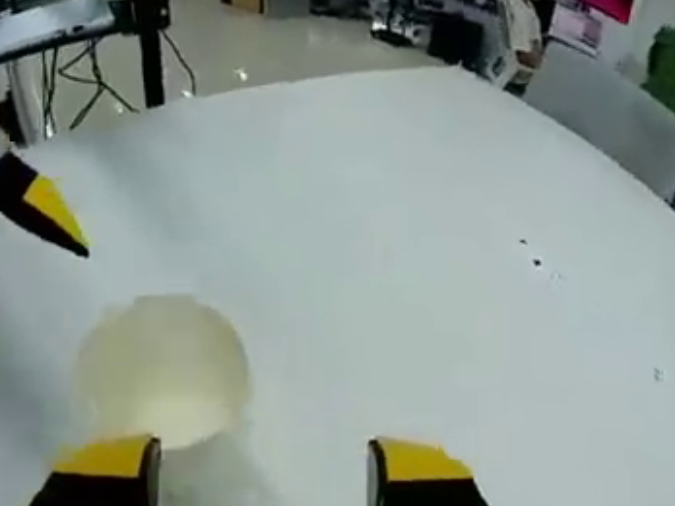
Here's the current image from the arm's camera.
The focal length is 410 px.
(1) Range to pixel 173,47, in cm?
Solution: 299.9 centimeters
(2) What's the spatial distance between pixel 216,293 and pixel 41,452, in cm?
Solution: 18.6 centimeters
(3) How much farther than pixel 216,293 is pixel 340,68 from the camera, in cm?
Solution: 275.3 centimeters
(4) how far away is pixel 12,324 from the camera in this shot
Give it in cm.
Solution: 24.6 centimeters
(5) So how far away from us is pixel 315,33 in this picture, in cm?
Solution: 390.0 centimeters
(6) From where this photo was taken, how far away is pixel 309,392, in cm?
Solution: 27.3 centimeters
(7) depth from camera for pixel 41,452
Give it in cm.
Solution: 18.8 centimeters
